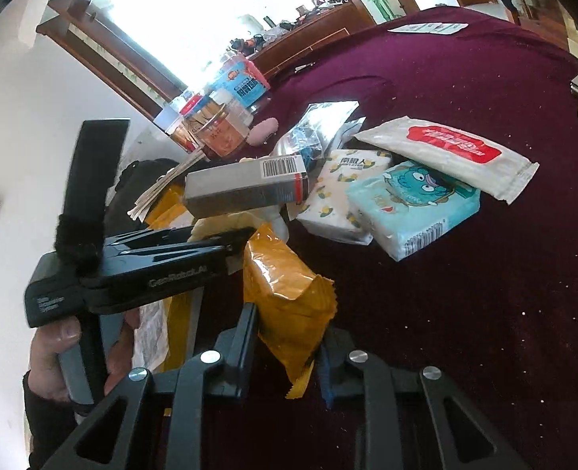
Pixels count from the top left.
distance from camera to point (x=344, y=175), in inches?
Maybe 6.7 in.

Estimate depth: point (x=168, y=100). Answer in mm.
Maybe 1274 mm.

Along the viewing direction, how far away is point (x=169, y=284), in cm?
Approximately 11.1 cm.

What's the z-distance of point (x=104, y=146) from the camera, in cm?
It's 8.8 cm away.

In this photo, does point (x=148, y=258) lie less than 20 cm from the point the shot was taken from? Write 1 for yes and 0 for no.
1

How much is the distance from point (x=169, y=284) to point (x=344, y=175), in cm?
Looks like 13.5 cm.

